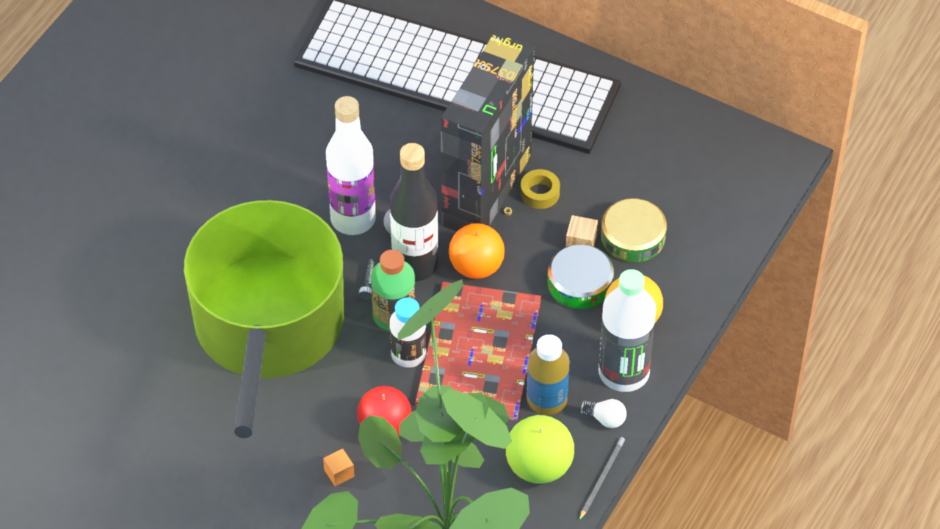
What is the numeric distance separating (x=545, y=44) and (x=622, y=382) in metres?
0.588

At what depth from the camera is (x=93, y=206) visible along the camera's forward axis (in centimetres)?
351.8

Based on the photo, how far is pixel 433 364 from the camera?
335.6 cm

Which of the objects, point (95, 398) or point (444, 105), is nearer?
point (95, 398)

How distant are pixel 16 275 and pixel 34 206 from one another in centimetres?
11.6

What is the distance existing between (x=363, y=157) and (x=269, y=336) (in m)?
0.272

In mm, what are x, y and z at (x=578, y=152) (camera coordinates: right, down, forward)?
(147, -152, 3573)

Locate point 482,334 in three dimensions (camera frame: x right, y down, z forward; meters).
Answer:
(0.016, 0.090, 3.383)

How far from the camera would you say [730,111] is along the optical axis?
3616 mm

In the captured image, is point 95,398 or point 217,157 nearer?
point 95,398

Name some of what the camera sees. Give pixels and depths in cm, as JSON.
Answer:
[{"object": "pencil", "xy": [602, 476], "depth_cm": 326.1}, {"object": "keyboard", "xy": [443, 67], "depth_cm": 364.4}]

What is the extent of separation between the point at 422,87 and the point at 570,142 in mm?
222

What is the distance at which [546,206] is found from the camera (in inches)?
138.36

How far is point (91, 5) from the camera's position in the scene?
373.0 cm

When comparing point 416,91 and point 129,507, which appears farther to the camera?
point 416,91

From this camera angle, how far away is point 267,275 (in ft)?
11.305

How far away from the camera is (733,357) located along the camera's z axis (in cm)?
406.6

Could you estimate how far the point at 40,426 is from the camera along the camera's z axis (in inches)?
130.36
